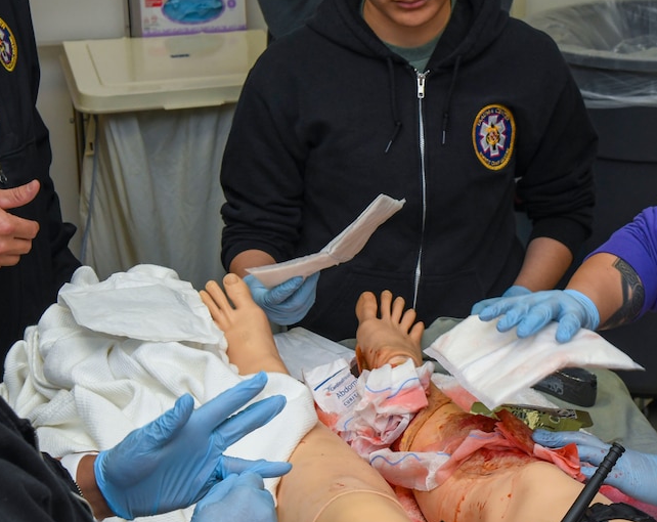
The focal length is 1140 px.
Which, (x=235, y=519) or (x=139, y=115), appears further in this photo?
(x=139, y=115)

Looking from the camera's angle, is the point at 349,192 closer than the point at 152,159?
Yes

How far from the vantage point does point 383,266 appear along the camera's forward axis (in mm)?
2254

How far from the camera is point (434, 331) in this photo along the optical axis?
6.91ft

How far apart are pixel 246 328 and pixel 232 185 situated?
0.39m

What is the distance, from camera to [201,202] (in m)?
3.39

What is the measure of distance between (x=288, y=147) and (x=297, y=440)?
70cm

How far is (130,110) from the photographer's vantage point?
3.12 m

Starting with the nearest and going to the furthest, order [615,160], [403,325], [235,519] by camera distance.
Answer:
[235,519]
[403,325]
[615,160]

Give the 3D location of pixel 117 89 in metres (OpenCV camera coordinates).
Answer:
(-0.56, -0.46, 3.09)

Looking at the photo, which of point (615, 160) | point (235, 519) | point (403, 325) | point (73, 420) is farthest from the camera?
point (615, 160)

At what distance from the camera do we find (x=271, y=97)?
2219 millimetres

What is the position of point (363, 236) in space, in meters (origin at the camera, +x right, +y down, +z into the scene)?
(0.06, -0.04, 1.95)

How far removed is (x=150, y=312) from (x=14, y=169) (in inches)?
18.2

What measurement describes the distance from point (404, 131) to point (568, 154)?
0.39m

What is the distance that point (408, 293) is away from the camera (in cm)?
226

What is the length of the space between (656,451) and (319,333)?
0.74m

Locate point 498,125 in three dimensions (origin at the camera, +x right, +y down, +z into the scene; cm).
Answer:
(34, -27, 227)

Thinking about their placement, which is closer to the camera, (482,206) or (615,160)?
(482,206)

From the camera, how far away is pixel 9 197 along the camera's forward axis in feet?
6.21

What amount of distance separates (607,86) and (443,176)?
0.98 metres

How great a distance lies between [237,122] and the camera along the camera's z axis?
2.26 metres

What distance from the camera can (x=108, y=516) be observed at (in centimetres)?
143
